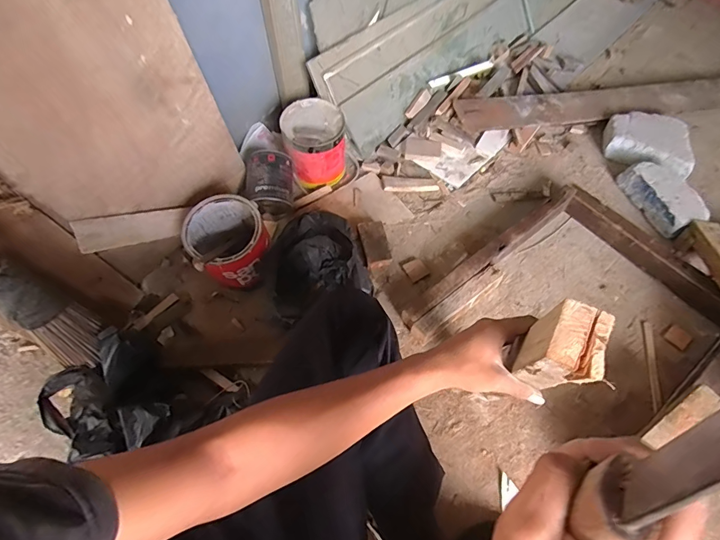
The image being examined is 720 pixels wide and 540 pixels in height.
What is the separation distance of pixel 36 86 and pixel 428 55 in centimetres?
93.9

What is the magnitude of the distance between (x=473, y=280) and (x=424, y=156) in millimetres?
425

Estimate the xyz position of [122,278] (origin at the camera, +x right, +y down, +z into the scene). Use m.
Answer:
(-0.493, 0.017, 0.838)

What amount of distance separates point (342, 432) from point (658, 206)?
97.5cm

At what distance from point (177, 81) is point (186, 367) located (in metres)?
0.548

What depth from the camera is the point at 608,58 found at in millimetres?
1316

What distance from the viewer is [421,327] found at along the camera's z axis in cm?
79.8

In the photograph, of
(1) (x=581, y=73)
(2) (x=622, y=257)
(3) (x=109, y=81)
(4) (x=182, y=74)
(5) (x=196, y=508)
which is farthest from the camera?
(1) (x=581, y=73)

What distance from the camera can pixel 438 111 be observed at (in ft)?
3.739

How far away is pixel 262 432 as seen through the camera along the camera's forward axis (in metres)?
0.359

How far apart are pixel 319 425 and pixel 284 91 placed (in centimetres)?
89.7

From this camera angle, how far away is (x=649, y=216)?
967 mm

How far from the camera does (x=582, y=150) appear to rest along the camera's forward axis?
1.101 metres

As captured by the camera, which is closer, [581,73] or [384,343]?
[384,343]

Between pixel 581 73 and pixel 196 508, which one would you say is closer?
pixel 196 508

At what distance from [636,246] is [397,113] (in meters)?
0.690

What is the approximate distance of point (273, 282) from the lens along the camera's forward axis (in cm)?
86.1

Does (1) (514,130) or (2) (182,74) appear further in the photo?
(1) (514,130)

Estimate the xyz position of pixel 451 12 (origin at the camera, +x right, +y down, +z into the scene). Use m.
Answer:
(0.276, -0.776, 1.189)

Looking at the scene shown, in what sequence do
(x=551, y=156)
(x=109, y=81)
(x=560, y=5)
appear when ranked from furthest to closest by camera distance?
(x=560, y=5), (x=551, y=156), (x=109, y=81)

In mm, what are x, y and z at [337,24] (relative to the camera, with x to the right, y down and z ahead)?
(-56, -616, 998)

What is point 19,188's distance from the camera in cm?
66.3

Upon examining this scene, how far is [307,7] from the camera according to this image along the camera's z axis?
93.1 centimetres
